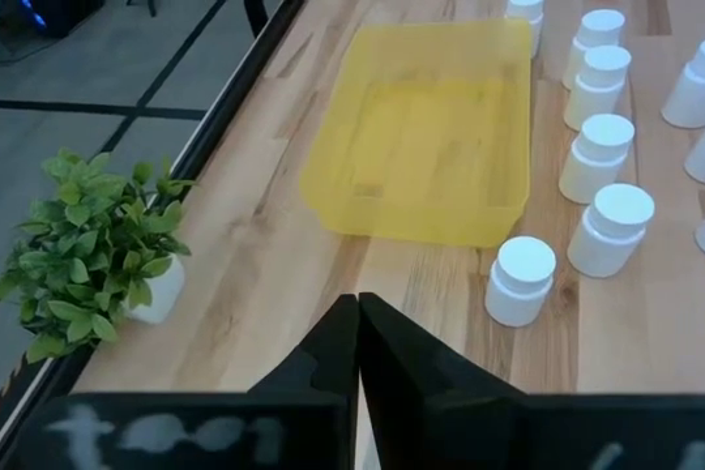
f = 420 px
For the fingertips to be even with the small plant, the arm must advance 0.201 metres.
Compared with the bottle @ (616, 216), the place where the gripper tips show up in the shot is lower.
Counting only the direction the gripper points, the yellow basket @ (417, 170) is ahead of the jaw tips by 0.337 metres.
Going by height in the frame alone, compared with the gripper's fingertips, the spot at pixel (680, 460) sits lower.
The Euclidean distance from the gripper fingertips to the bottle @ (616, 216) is 0.258 metres.
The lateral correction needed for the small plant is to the left.
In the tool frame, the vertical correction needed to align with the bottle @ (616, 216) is 0.026 metres down.
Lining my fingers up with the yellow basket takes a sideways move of 0.085 metres right.
